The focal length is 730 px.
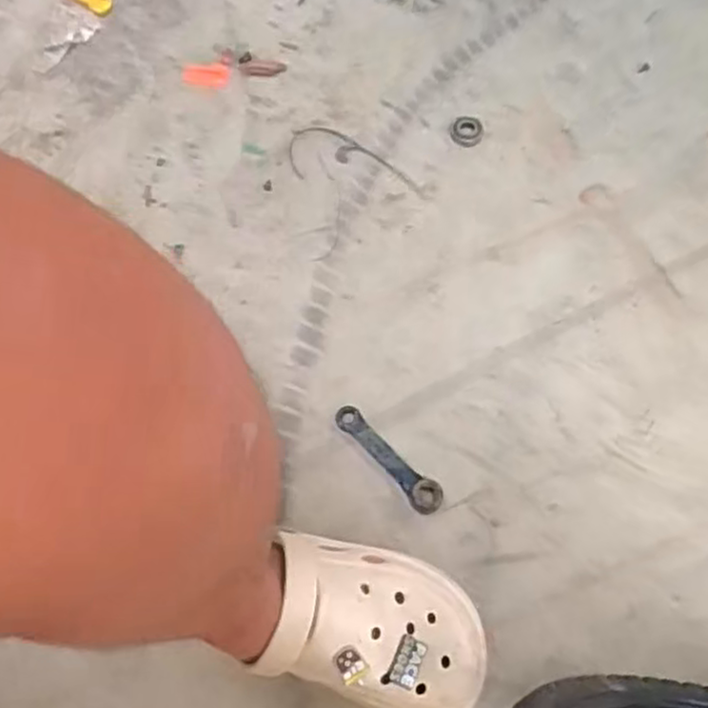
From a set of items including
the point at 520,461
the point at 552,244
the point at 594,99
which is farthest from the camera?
the point at 594,99

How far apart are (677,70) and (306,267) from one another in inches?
19.39

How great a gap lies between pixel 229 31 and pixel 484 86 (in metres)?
0.318

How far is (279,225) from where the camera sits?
0.764m

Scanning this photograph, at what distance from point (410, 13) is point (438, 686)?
0.749 meters

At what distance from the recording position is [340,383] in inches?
27.11

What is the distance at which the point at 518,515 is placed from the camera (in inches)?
25.37

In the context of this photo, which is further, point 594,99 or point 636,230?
point 594,99

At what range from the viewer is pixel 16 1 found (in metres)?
0.849

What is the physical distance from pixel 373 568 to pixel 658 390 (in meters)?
0.319

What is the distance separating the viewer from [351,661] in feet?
1.741

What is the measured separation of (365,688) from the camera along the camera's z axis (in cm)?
53.6

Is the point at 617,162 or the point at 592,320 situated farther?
the point at 617,162

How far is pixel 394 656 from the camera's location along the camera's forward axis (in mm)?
543

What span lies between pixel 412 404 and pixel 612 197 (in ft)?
1.062

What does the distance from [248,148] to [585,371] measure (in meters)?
0.427

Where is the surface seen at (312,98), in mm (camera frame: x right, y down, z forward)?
(-47, -291, 828)

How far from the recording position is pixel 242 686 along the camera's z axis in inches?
23.26

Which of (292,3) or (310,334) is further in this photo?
(292,3)

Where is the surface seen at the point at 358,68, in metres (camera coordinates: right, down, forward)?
(0.005, -0.329, 0.839)

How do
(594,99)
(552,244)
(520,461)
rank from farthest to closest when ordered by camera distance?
(594,99), (552,244), (520,461)

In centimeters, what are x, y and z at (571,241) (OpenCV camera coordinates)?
(22.6, -11.7, 75.4)

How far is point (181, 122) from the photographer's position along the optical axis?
815 mm
